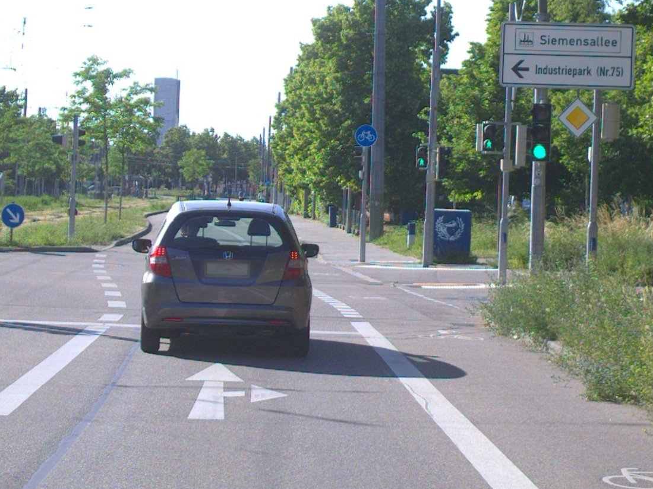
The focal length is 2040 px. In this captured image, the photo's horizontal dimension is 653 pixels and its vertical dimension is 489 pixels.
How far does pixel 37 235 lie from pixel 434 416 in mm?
37709

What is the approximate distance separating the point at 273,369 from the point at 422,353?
122 inches

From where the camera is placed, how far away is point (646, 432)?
46.3ft

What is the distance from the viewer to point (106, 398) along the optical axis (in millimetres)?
15551

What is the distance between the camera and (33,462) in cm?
1171

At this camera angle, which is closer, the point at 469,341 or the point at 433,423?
the point at 433,423

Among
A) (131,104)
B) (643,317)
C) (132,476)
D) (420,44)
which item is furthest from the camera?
(420,44)

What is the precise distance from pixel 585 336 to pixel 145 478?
927 cm

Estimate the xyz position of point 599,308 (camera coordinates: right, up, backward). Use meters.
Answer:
(2.67, -0.62, -19.99)

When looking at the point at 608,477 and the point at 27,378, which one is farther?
the point at 27,378

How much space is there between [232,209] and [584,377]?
364 centimetres

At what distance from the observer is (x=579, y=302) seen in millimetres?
22641

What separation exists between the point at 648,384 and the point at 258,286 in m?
4.29

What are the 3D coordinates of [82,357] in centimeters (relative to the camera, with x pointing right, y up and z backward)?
(-230, -106, -1919)

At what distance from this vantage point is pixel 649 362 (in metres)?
16.7

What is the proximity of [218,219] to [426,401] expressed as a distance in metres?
3.91

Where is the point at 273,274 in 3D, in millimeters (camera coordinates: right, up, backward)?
(-493, -277, -18816)

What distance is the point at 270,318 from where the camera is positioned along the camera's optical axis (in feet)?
62.1

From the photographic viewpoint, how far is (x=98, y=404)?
15061 millimetres

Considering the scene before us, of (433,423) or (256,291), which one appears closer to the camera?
(433,423)

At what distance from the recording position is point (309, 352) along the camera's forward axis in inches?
766

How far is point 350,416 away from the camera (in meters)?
14.7

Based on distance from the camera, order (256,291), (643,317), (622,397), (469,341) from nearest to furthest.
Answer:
1. (622,397)
2. (256,291)
3. (643,317)
4. (469,341)
